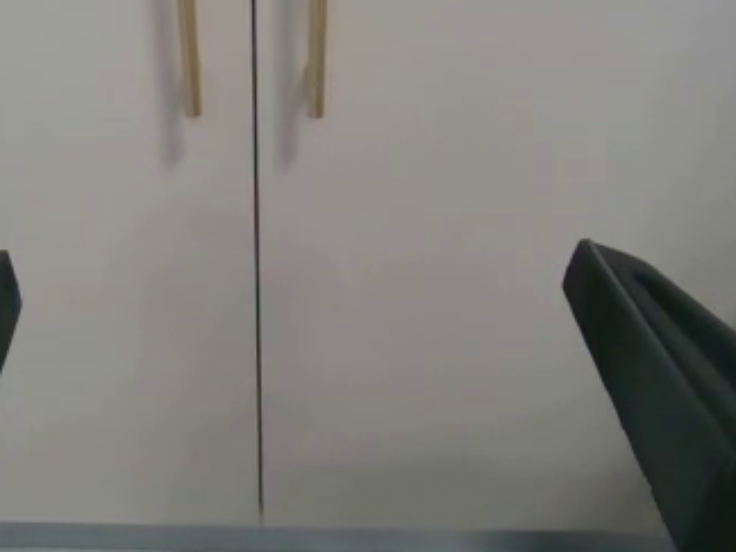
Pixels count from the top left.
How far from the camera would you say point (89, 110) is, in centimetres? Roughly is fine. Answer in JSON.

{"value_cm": 48}

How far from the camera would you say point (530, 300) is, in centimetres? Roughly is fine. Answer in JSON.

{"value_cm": 60}

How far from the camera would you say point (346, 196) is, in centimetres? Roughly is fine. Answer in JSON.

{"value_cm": 54}

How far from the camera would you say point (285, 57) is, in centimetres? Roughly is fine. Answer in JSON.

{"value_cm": 48}

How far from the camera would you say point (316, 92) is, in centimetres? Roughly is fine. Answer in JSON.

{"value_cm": 46}

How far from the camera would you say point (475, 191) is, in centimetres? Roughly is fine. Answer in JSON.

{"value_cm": 55}

